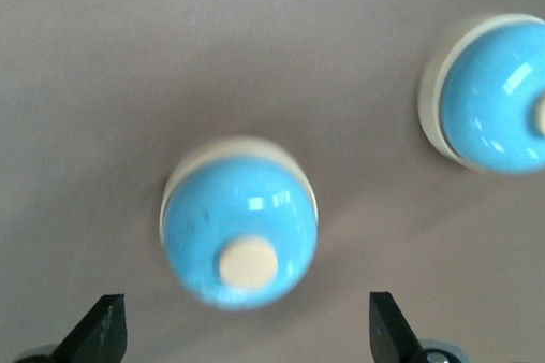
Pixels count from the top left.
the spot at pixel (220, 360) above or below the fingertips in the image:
below
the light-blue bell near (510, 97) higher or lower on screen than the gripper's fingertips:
higher
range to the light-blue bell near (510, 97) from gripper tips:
12.2 centimeters
